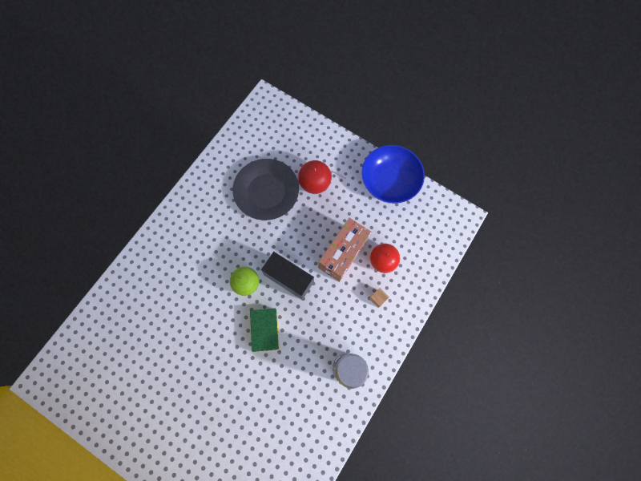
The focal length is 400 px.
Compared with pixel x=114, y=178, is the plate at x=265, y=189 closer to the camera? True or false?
true
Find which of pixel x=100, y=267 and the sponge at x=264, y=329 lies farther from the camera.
pixel x=100, y=267
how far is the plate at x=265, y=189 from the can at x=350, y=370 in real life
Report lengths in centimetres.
48.7 centimetres
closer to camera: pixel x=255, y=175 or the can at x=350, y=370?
the can at x=350, y=370
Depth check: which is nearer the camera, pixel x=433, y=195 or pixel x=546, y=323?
pixel x=433, y=195
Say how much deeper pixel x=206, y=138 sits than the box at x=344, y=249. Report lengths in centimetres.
117.5 centimetres
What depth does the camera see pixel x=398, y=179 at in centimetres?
103.5 centimetres
